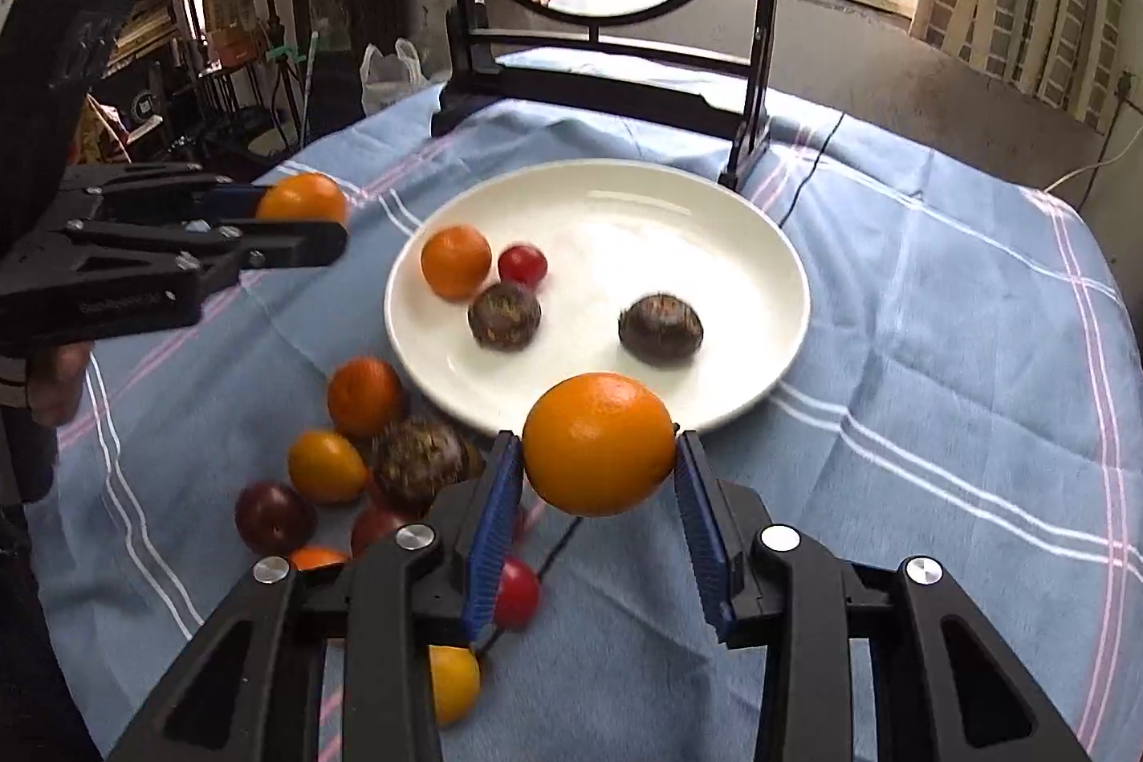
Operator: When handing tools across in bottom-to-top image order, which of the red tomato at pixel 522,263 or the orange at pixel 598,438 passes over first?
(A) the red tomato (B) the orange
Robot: B
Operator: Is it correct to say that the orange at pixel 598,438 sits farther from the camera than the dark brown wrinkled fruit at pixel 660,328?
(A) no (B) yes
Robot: A
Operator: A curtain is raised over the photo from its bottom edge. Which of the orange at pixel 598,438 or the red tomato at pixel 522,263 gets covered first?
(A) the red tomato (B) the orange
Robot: B
